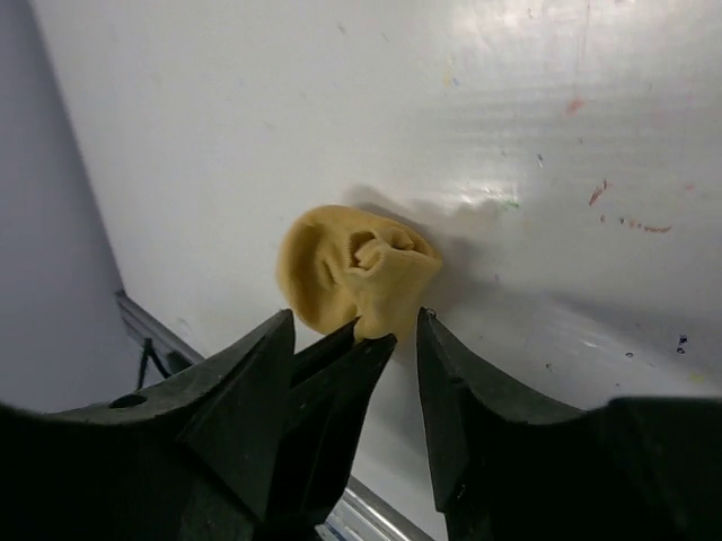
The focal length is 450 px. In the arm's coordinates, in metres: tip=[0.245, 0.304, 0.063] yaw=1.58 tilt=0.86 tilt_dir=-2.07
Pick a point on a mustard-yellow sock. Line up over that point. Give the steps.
Mustard-yellow sock: pixel (352, 264)
Spot straight below the gripper: (454, 267)
Offset right in the image ≈ -0.033 m
Offset up in the image ≈ -0.001 m
Image right, in the arm's axes = (cos(yaw), sin(yaw)) = (cos(1.58), sin(1.58)) = (-0.009, 1.000)
Image up, in the arm's axes = (-sin(yaw), cos(yaw)) = (-1.000, -0.009)
Move = offset right · image right + offset up · image up = -0.033 · (-0.009, 1.000) + (-0.001) · (-1.000, -0.009) = (0.001, -0.033) m
New position = tip + move = (0.245, 0.304) + (0.001, -0.033) = (0.246, 0.271) m
Distance to move = √(0.001² + (-0.033)²) = 0.033 m
Lined up before the move (within 0.02 m)? 0.033 ≥ 0.02, so no
